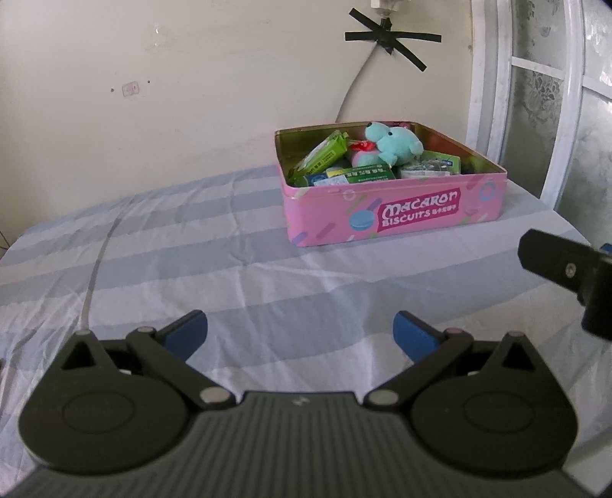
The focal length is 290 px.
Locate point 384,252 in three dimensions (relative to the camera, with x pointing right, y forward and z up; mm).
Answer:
(87, 299, 0)

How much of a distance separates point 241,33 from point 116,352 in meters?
0.511

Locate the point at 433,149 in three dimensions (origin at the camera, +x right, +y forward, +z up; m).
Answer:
(0.250, 0.482, 0.198)

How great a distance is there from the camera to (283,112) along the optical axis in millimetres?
484

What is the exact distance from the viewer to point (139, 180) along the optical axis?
0.482 meters

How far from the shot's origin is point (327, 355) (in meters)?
0.208

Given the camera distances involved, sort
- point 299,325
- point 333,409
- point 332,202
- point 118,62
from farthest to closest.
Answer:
point 118,62 → point 332,202 → point 299,325 → point 333,409

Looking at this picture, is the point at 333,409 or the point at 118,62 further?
the point at 118,62

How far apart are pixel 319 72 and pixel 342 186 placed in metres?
0.322

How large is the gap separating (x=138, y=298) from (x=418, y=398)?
29.6 centimetres

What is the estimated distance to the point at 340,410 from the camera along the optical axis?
0.056m

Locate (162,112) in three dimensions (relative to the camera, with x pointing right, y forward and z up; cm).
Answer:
(-25.4, 42.2, 25.1)

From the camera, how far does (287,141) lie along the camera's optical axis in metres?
0.499

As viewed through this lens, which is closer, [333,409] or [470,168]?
[333,409]

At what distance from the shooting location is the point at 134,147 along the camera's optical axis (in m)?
0.440

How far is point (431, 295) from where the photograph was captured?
0.245 metres

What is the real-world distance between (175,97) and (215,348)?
43.2 centimetres

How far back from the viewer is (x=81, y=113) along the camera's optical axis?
36.0 cm

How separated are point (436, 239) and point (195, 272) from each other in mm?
278

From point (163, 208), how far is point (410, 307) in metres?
0.402

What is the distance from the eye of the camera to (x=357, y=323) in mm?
229

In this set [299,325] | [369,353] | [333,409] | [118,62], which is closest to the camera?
[333,409]

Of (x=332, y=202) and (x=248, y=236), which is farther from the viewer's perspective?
(x=248, y=236)
